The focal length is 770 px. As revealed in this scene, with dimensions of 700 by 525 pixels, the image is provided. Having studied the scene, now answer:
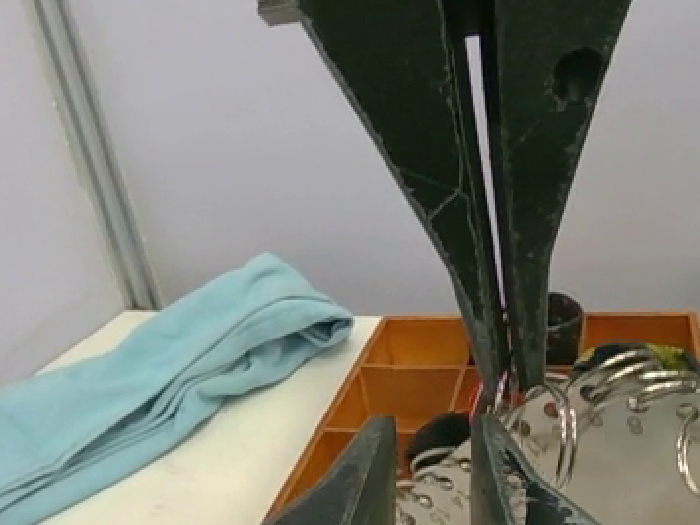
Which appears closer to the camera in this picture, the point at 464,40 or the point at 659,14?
the point at 464,40

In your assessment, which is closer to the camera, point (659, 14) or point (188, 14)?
point (659, 14)

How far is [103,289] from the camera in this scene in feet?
3.047

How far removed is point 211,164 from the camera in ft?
2.847

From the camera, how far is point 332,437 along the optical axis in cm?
51.1

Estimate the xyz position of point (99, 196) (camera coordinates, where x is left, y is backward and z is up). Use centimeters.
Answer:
(27.9, -91.5, 7.2)

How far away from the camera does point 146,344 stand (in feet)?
2.270

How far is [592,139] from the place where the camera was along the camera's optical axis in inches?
27.41

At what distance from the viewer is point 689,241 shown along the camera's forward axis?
2.285 feet

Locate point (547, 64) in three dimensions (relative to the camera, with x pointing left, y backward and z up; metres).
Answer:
(-0.028, -0.110, 0.028)

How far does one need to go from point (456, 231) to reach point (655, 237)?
635 mm

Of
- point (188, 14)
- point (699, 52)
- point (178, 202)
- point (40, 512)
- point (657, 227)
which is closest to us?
point (40, 512)

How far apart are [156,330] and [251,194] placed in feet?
0.709

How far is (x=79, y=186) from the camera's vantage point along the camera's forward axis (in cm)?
90.3

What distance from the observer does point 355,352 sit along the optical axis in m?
0.719

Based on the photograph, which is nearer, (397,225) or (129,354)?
(129,354)

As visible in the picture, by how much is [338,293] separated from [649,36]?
41.7cm

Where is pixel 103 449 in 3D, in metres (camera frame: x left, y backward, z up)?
(0.188, -0.604, -0.144)

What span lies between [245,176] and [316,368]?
25.5 cm

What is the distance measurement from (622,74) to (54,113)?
586 mm

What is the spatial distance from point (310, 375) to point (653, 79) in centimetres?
39.8

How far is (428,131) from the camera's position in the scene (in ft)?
0.393

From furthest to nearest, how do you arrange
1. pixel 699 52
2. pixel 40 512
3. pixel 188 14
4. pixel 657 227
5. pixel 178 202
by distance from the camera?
pixel 178 202 > pixel 188 14 > pixel 657 227 > pixel 699 52 > pixel 40 512
